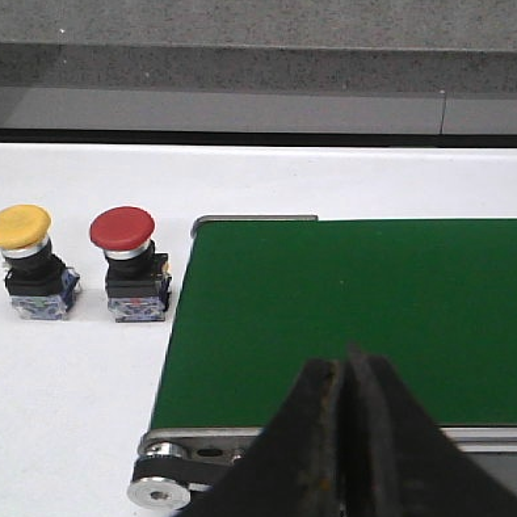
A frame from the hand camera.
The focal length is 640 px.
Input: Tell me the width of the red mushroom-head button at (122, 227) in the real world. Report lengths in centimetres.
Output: 3.7
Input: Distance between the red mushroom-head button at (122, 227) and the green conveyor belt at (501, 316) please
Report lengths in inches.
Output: 9.1
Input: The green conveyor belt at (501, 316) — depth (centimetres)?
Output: 34.9
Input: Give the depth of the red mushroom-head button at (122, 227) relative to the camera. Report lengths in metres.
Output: 0.396
